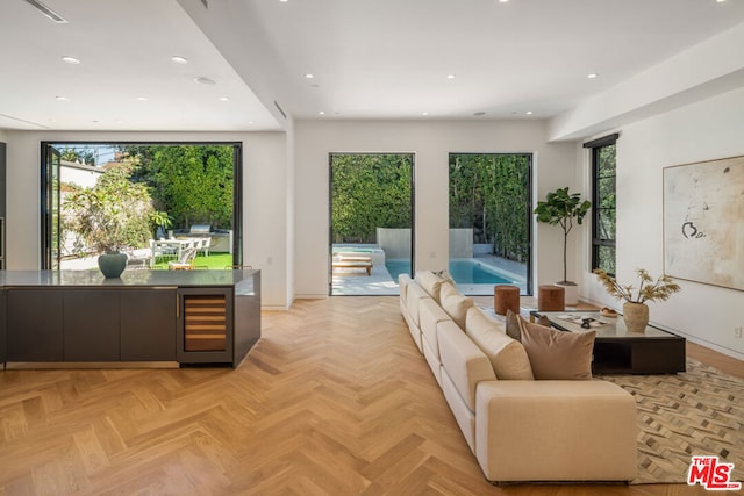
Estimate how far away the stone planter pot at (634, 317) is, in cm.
388.5
